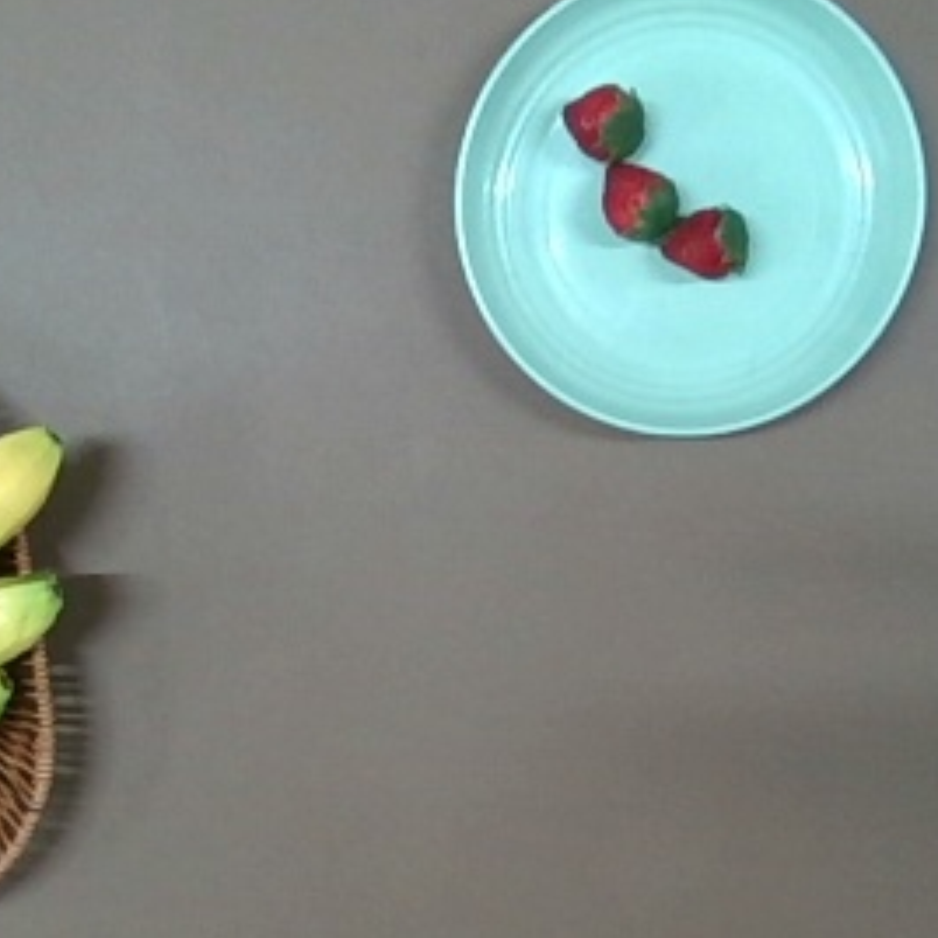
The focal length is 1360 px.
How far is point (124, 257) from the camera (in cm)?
61.5
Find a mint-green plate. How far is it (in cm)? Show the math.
Location: (782, 120)
Opposite edges: (456, 197), (925, 197)
Size in pixels = 925 - 456 = 469 px
Real size ≈ 19.9 cm
Depth = focal length · real size / size in pixels = 1360 · 19.9 / 469 = 57.7 cm
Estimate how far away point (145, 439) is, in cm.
62.5
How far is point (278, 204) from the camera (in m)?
0.608
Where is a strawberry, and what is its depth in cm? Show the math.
Location: (705, 243)
Opposite edges: (659, 243), (747, 243)
Size in pixels = 747 - 659 = 88 px
Real size ≈ 3.7 cm
Depth = focal length · real size / size in pixels = 1360 · 3.7 / 88 = 57.2 cm
